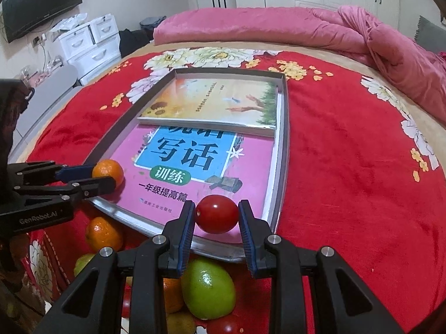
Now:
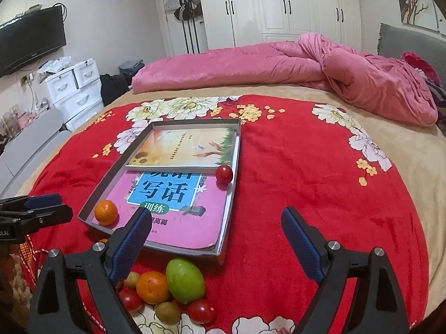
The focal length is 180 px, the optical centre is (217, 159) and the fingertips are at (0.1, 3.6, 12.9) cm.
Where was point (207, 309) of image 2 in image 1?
[234, 329]
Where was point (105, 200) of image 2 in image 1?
[109, 160]
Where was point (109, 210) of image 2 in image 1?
[112, 173]
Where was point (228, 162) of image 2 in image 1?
[274, 122]
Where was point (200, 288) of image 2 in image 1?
[229, 304]
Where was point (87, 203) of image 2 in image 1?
[86, 162]
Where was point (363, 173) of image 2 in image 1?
[417, 166]
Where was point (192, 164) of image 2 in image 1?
[225, 119]
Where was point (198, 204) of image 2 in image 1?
[232, 174]
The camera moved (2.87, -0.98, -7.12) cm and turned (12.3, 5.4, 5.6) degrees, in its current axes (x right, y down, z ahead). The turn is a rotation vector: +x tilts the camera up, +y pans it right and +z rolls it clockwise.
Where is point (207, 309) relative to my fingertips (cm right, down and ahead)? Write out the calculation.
Same point in image 1: (234, 329)
Lens distortion: too large to triangulate
Estimated depth ≈ 12.9 cm
Right of the camera ≈ -1.0 cm
Down from the camera ≈ 14.7 cm
From the fingertips = (right, down, depth) - fingertips = (-1.0, 14.7, 12.9) - (0.1, 3.6, 12.9) = (-1.1, 11.1, 0.0) cm
Would closing now pinch that exact spot? no
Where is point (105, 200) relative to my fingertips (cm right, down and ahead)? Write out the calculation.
Same point in image 1: (109, 160)
Lens distortion: too large to triangulate
Estimated depth ≈ 23.0 cm
Right of the camera ≈ -17.2 cm
Down from the camera ≈ 6.3 cm
From the fingertips = (right, down, depth) - fingertips = (-17.2, 6.3, 23.0) - (0.1, 3.6, 12.9) = (-17.3, 2.7, 10.1) cm
Would closing now pinch that exact spot? no
